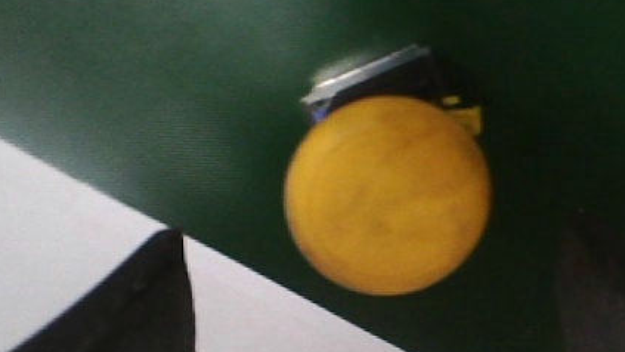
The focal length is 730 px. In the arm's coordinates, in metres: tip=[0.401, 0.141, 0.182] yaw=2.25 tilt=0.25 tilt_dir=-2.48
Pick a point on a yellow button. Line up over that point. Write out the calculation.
Yellow button: pixel (387, 193)
Spot straight below the gripper: (383, 216)
Offset right in the picture ≈ 0.001 m
Offset up in the picture ≈ 0.006 m
Picture right, in the arm's axes = (cos(yaw), sin(yaw)) = (cos(2.25), sin(2.25)) = (-0.628, 0.778)
Picture up, in the arm's axes = (-sin(yaw), cos(yaw)) = (-0.778, -0.628)
Move = offset right × picture right + offset up × picture up = 0.001 × (-0.628, 0.778) + 0.006 × (-0.778, -0.628) = (-0.005, -0.003) m
New position = tip + move = (0.401, 0.141) + (-0.005, -0.003) = (0.396, 0.138) m
Length of the move = √((-0.005)² + (-0.003)²) = 0.006 m
Lined up already (within 0.02 m)? 0.006 < 0.02, so yes
